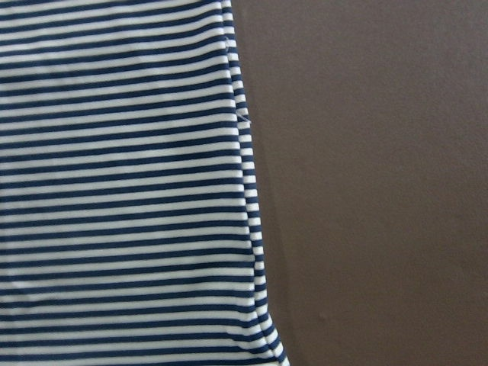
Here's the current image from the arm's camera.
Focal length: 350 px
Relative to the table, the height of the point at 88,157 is 0 mm.
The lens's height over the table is 165 mm.
